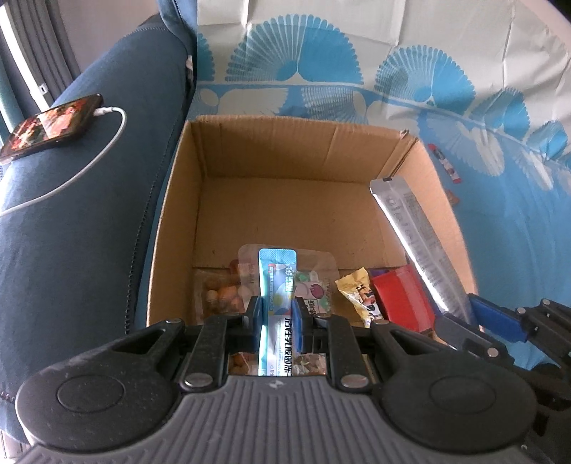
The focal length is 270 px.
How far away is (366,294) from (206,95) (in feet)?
1.503

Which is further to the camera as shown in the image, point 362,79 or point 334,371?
point 362,79

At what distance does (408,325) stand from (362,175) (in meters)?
0.211

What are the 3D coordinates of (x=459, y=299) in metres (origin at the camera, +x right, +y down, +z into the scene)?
(0.120, 0.041, 0.143)

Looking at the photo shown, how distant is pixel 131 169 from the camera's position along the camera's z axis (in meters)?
0.271

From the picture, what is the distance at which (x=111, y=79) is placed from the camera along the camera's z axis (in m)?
0.273

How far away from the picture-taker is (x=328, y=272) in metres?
0.294

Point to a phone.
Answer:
[49,125]

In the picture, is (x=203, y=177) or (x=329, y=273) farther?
(x=203, y=177)

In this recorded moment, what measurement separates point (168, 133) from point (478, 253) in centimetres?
54.8

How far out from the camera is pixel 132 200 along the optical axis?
27.4cm

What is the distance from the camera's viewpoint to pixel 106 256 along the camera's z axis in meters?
0.224

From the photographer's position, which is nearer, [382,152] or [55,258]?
[55,258]

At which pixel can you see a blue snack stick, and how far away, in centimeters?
(277, 281), 16.3 centimeters

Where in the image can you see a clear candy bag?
[317, 285]

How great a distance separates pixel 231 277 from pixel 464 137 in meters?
0.603

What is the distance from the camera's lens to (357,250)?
0.322m

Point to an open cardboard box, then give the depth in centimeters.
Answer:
(186,199), 26.9 centimeters

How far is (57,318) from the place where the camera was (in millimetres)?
159

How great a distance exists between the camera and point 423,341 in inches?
3.04

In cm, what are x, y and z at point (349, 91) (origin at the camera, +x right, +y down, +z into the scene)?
(13.9, -28.7, 45.2)

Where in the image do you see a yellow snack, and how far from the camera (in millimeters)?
[360, 296], 263 millimeters

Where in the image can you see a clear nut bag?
(217,296)
